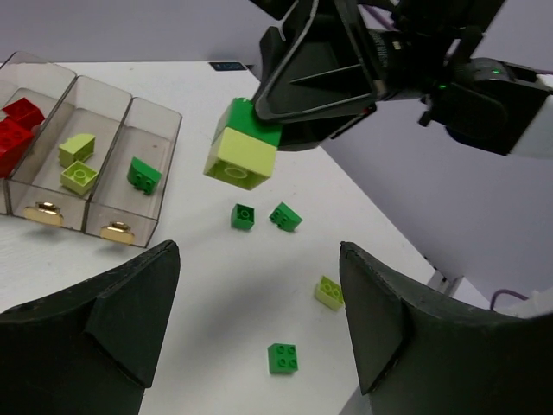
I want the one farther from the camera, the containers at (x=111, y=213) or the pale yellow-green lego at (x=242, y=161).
the containers
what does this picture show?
A robot workspace where a black gripper holds toy bricks over a white table with more bricks and clear sorting bins.
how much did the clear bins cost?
Can't tell from the photo.
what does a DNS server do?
Translates domain names into IP addresses.
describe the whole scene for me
A white table holds scattered green and yellow-green toy bricks, with clear bins at the left sorting red, yellow-green and green ones. Another black robot gripper comes in from the top right holding green and yellow-green brick pieces. The dark fingers of the camera's own gripper show at the bottom corners.
